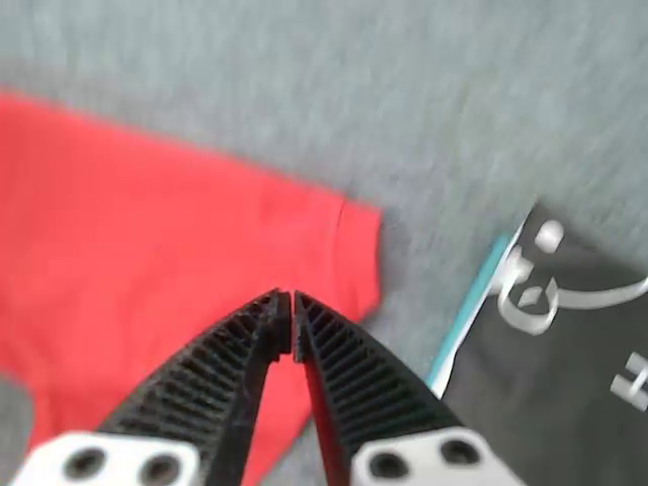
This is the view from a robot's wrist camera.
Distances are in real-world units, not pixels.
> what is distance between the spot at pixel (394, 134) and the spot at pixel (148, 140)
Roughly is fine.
Roughly 13cm
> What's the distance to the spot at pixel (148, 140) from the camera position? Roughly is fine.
Roughly 24cm
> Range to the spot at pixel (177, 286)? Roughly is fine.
Roughly 25cm
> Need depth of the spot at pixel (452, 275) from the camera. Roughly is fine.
Roughly 25cm
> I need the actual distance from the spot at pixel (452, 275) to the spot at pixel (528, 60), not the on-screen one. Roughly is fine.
Roughly 12cm
